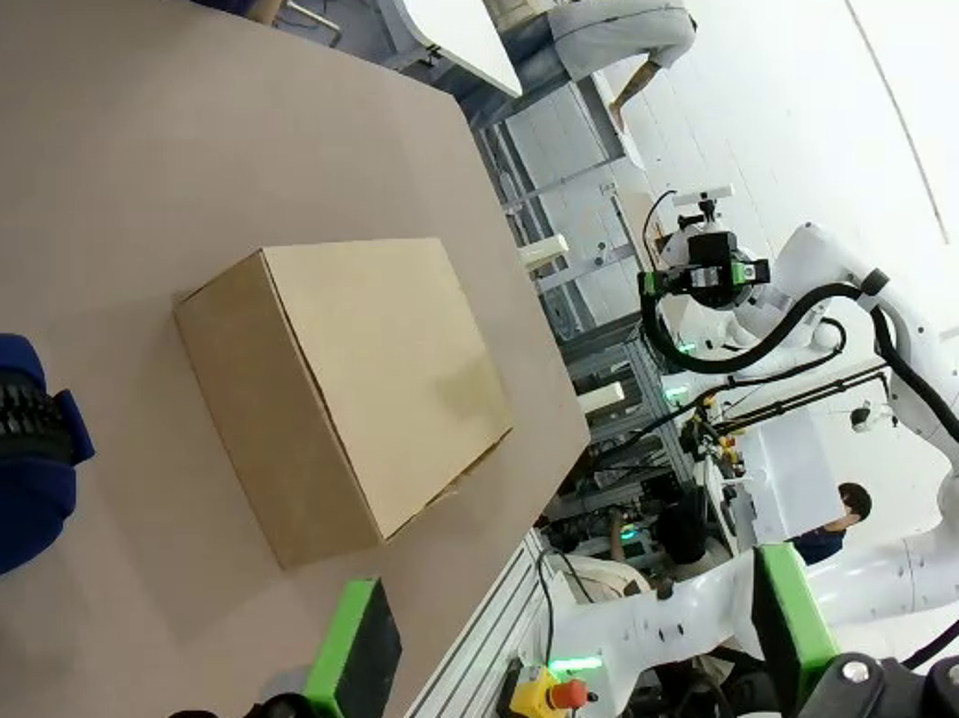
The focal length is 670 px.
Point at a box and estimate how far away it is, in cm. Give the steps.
Location: (350, 385)
Endpoints: (292, 246), (408, 521)
Size in the image = sqrt((408 - 292)**2 + (521 - 246)**2) = 298 px
Actual size ~ 17.8 cm
Depth = focal length * actual size / size in the image = 670 * 17.8 / 298 = 40.0 cm
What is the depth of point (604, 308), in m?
3.866
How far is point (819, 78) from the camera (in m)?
3.548
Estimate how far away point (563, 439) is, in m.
0.954
